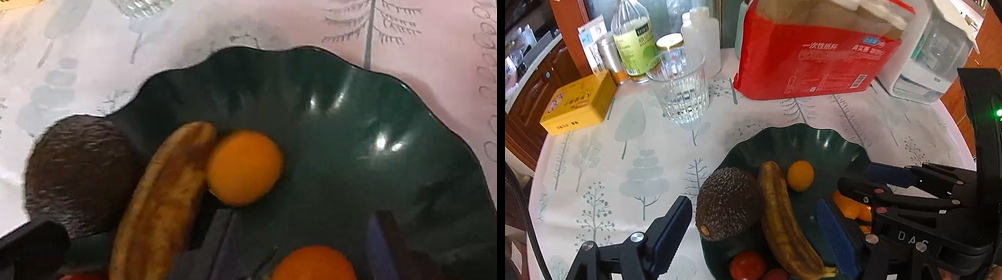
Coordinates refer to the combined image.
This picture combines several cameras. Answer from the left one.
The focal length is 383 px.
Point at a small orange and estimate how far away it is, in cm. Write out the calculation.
Position in the image: (244, 167)
Endpoints: (218, 199), (268, 138)
Apparent size = √((268 - 218)² + (199 - 138)²) = 79 px
Physical size ≈ 3.8 cm
Distance from the camera = focal length × physical size / apparent size = 383 × 3.8 / 79 = 18.4 cm
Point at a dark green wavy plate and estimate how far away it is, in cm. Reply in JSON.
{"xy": [365, 115], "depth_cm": 18.5}
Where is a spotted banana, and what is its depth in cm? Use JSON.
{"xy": [158, 222], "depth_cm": 16.0}
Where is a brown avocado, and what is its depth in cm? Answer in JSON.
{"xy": [83, 175], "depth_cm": 15.2}
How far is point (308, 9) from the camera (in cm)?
24.3
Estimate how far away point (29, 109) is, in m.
0.262
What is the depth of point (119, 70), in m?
0.255
